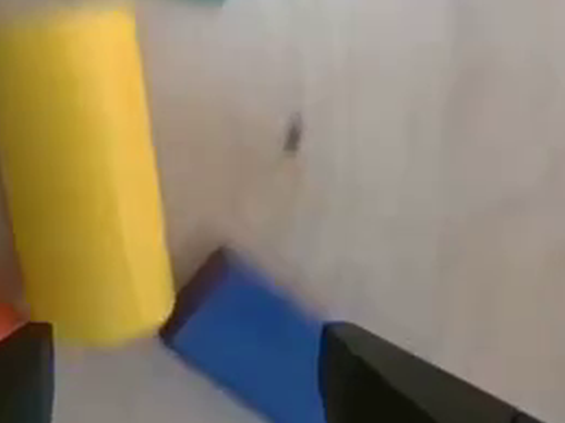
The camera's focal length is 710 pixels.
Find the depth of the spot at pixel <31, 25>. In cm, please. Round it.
It's about 11 centimetres away.
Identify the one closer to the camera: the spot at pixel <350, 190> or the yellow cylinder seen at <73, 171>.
The nearer one is the yellow cylinder seen at <73, 171>.
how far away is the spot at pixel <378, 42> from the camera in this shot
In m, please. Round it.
Maybe 0.16 metres.
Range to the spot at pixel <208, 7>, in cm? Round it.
Around 14 centimetres.
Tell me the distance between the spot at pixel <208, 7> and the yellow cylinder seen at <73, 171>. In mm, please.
Around 48 millimetres.
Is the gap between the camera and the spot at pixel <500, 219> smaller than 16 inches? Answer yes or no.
Yes
